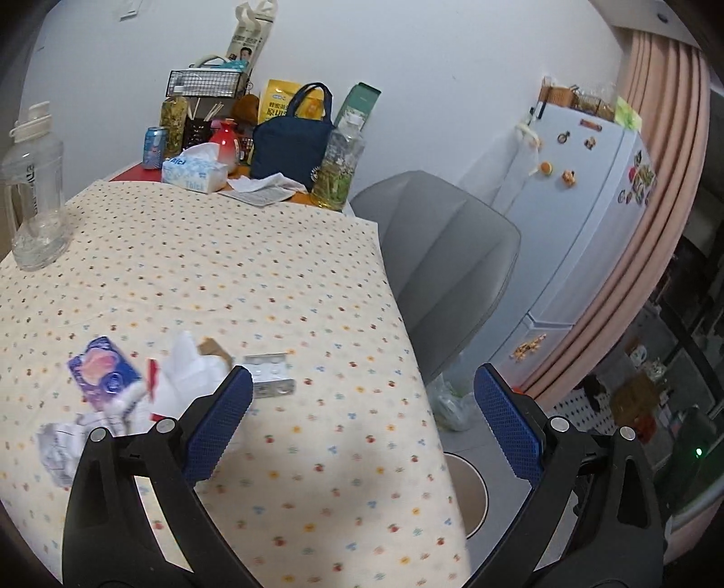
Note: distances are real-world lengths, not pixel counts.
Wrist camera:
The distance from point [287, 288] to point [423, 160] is 91.7 centimetres.
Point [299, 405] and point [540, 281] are 101.2 centimetres apart.
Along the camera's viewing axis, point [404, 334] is 37.1 centimetres out.
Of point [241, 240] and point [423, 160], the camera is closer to point [241, 240].
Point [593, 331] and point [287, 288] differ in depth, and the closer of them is point [287, 288].
